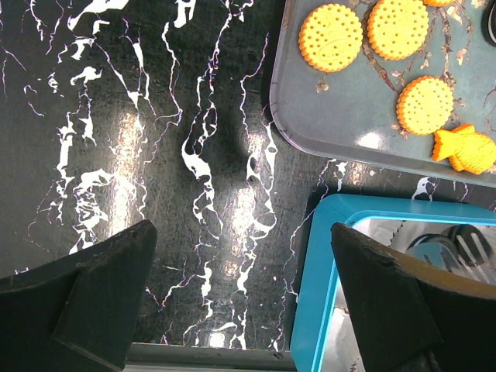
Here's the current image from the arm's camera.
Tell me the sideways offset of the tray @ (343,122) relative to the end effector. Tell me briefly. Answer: I'd say 81 mm right.
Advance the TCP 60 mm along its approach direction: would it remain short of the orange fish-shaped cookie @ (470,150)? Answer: Yes
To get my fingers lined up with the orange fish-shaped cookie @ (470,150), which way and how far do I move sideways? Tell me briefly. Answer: My estimate is 196 mm right.
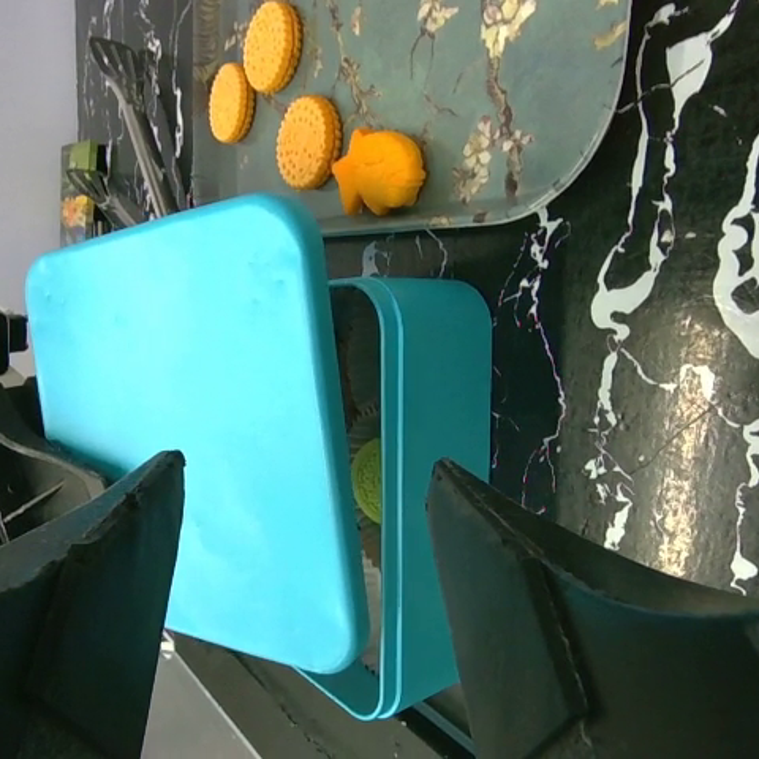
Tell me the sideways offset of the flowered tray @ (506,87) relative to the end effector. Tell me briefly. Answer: I'd say 80 mm right.
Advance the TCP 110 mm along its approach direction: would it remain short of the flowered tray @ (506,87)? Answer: Yes
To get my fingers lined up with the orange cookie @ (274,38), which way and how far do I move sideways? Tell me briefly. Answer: My estimate is 15 mm left.
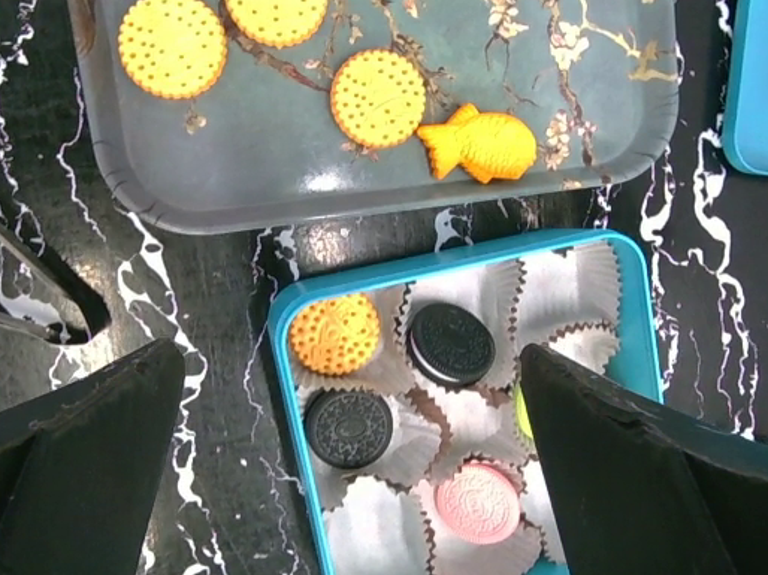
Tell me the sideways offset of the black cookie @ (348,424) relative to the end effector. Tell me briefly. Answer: I'd say 5 mm left.
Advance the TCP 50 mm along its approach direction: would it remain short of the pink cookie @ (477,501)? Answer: No
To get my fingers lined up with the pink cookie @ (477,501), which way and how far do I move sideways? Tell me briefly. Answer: My estimate is 64 mm right.
